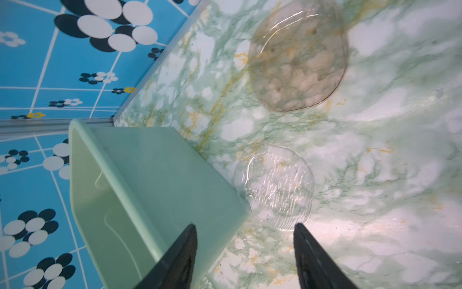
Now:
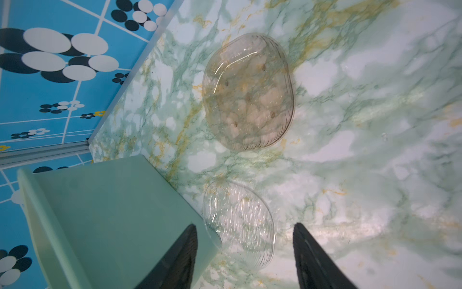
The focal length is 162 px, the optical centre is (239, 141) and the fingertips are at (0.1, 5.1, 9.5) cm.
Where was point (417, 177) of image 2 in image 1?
out of view
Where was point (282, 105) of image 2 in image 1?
[331, 67]
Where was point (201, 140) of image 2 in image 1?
[239, 108]
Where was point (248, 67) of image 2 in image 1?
[297, 32]
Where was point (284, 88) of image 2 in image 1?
[335, 51]
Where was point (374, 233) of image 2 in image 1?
[420, 189]
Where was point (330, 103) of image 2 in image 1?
[383, 62]
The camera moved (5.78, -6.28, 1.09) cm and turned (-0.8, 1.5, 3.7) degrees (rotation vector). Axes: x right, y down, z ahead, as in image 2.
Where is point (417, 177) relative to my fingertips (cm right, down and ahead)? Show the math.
In image 1: out of view, so can't triangulate
Estimated depth ≈ 16.2 cm
Right of the camera = (x − centre x) × depth ÷ focal length = (417 − 239) × 16.2 ÷ 162 = 17.8 cm
Down from the camera = (y − centre y) × depth ÷ focal length = (177 − 141) × 16.2 ÷ 162 = 3.6 cm
Offset = (right, down, depth) − fingertips = (17.8, 3.6, 16.2) − (0.1, 5.1, 9.5) = (17.7, -1.5, 6.7) cm
Between the fingers? no
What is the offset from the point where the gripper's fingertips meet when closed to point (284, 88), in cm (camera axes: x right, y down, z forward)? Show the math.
In image 1: (335, 51)
Lens distortion: small
Corrected for the turn = (335, 51) rotated by (0.8, -1.5, -3.7) degrees = (324, 44)
Shift in y = 44 − 88 = -44 px
Pixels from centre = 44 − 141 = -97 px
Depth = (focal length × move down − pixels from centre × move ahead) ÷ shift = (162 × (-6.28) − (-97) × 1.09) ÷ (-44) = (-1017.36 − (-105.73)) ÷ (-44) = -911.63 ÷ (-44) = 20.7 cm
Right of the camera ≈ 5.7 cm
Down from the camera ≈ -6.3 cm
Offset = (right, down, depth) − fingertips = (5.7, -6.3, 20.7) − (0.1, 5.1, 9.5) = (5.6, -11.4, 11.2) cm
Between the fingers? no
